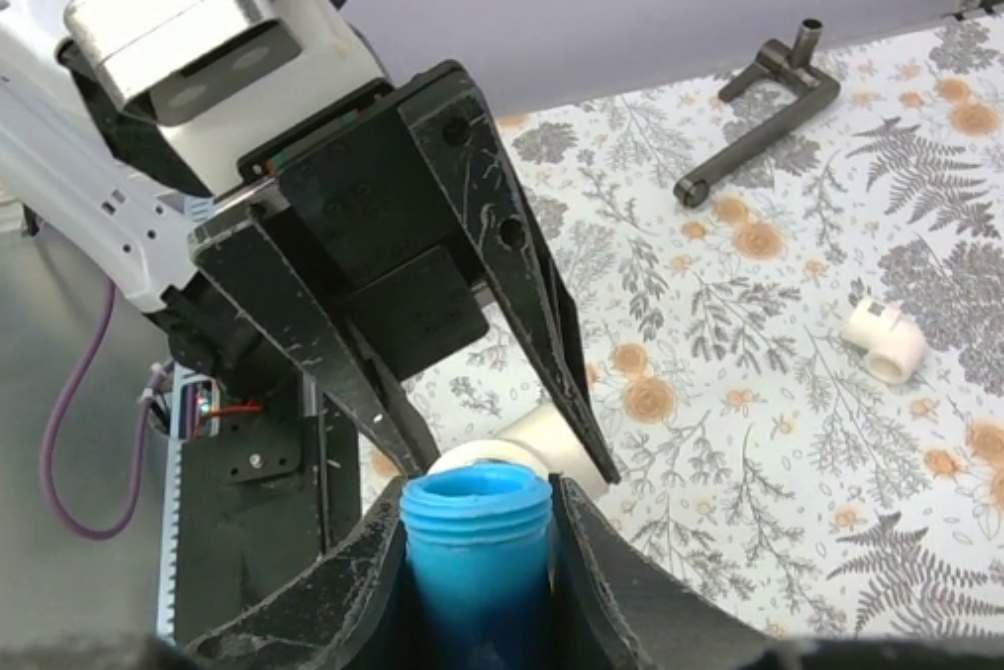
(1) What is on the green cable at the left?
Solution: The cable is purple, not green.
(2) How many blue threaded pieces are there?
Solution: Just one.
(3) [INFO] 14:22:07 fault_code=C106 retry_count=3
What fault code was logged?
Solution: C106
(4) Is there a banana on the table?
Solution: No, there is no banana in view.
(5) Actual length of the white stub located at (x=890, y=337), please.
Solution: 6.2 centimetres
